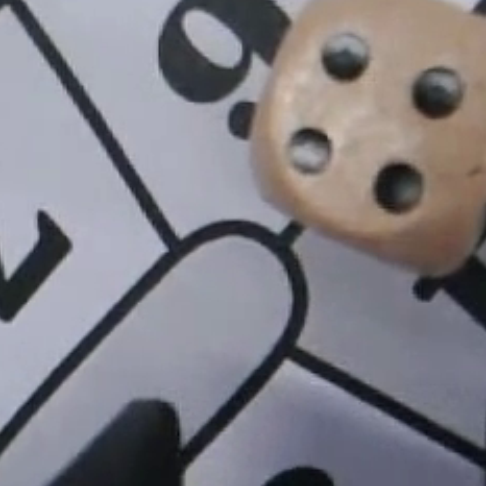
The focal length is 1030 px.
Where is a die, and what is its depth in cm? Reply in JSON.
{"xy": [399, 96], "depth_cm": 11.6}
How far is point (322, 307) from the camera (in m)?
0.149
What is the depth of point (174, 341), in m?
0.155
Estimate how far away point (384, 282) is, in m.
0.147
